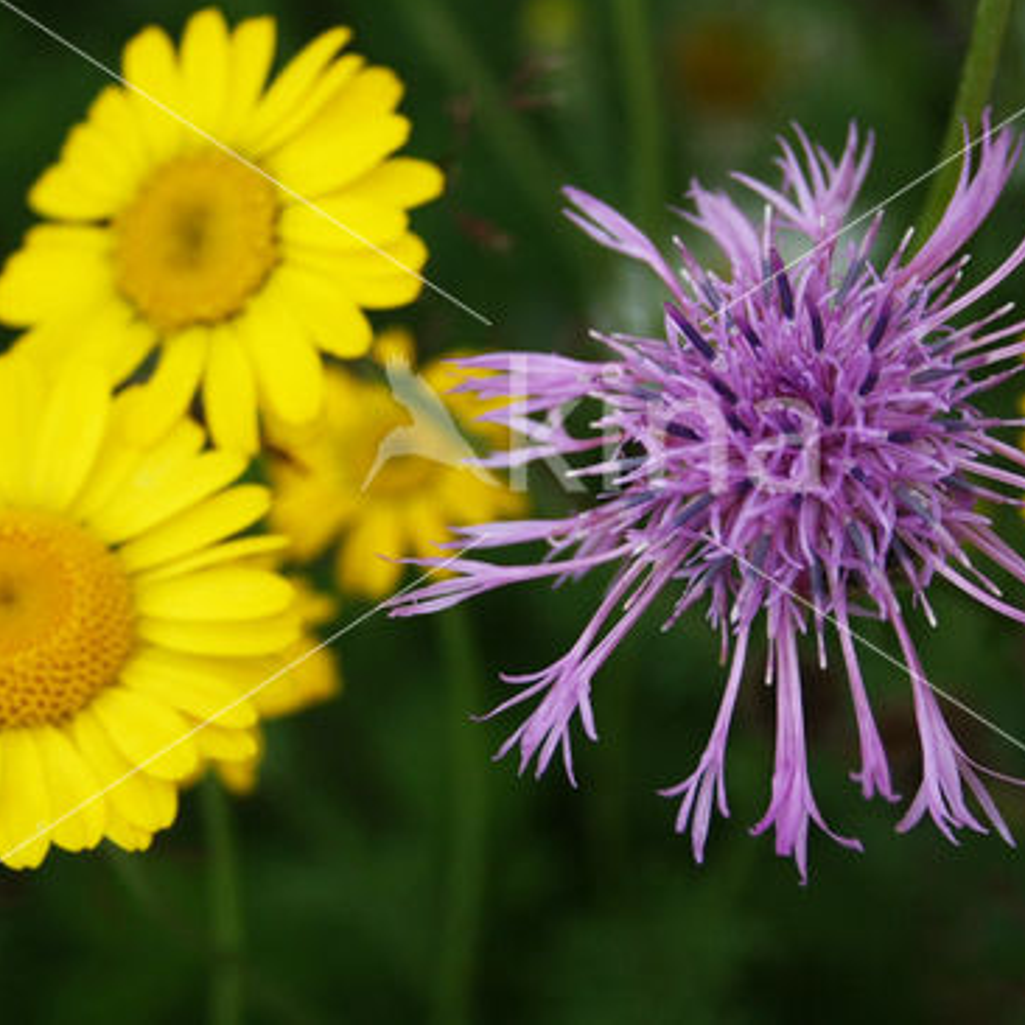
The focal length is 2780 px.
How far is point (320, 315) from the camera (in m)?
0.19
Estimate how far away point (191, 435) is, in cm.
18.3
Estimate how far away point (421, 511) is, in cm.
23.3
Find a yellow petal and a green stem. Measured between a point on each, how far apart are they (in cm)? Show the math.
Yellow petal: pixel (219, 634), depth ≈ 18.0 cm
Green stem: pixel (981, 35), depth ≈ 17.3 cm
Difference in the image plane ≈ 6.1 cm
Depth difference = 18.0 - 17.3 = 0.7 cm
Distance = sqrt(difference in the image plane^2 + depth difference^2) = sqrt(6.1^2 + 0.7^2) = 6.1 cm
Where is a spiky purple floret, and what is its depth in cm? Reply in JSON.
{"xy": [819, 466], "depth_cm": 16.9}
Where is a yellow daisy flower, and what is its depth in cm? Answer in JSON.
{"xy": [4, 609], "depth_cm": 18.0}
